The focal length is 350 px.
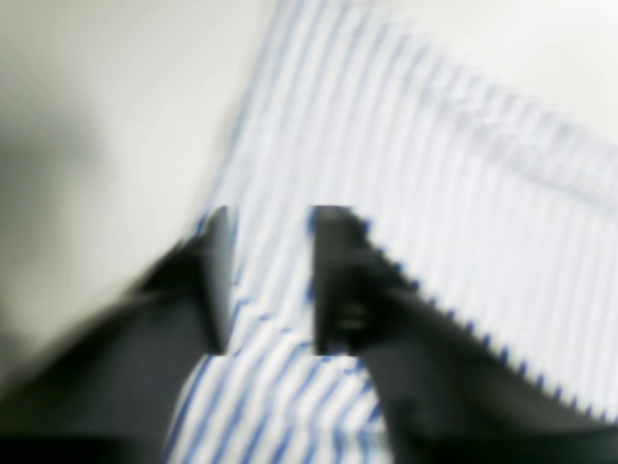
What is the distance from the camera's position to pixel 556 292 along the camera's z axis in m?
0.26

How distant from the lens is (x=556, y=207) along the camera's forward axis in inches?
10.61

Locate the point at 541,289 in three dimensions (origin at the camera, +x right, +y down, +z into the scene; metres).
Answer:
(0.163, 0.040, 0.260)

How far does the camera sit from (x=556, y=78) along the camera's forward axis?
282mm

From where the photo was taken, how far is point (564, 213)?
0.27 meters

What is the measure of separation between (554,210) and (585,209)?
0.03 metres

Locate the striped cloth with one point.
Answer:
(440,194)

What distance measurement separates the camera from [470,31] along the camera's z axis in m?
0.27

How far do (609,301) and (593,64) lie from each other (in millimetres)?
184

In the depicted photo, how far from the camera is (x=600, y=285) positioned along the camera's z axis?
270 millimetres

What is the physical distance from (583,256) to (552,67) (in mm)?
144

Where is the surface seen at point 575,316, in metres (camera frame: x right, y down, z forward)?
(0.189, 0.060, 0.263)

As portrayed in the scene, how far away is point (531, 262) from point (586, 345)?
71 mm

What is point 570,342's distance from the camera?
26.0 cm

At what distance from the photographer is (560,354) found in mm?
257
